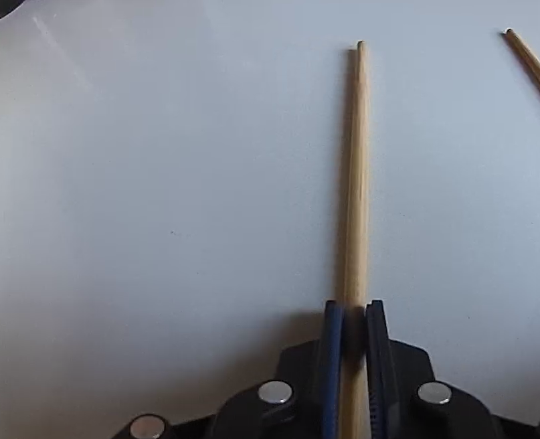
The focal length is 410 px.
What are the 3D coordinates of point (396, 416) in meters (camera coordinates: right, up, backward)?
(0.024, -0.040, -0.073)

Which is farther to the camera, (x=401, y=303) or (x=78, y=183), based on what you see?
(x=78, y=183)

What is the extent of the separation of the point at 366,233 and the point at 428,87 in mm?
73

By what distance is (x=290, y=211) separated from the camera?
0.483 feet

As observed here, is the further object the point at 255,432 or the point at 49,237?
the point at 49,237

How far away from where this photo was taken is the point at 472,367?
0.369ft

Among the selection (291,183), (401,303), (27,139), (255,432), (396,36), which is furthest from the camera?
(27,139)

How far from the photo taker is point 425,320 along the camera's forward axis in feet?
0.401

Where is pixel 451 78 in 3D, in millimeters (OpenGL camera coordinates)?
(77, 62, -159)

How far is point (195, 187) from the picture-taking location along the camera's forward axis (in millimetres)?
160

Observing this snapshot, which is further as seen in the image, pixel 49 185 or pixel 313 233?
pixel 49 185

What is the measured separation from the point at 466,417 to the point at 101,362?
0.412 feet

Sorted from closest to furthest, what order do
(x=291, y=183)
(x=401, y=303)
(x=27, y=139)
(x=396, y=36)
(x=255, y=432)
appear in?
1. (x=255, y=432)
2. (x=401, y=303)
3. (x=291, y=183)
4. (x=396, y=36)
5. (x=27, y=139)

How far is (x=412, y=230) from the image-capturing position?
0.135m

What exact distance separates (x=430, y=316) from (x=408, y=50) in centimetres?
12.0

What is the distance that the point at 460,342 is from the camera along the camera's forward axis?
0.117 metres

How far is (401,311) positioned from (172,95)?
0.138 m

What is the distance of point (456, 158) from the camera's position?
14.3 centimetres

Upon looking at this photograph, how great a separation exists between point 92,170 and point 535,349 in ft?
0.628

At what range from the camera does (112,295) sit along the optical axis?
14.8cm

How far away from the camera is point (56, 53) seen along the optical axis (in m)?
0.225

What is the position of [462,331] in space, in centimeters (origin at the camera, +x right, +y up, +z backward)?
(6.0, -3.7, -11.8)

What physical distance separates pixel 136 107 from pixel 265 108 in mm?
66
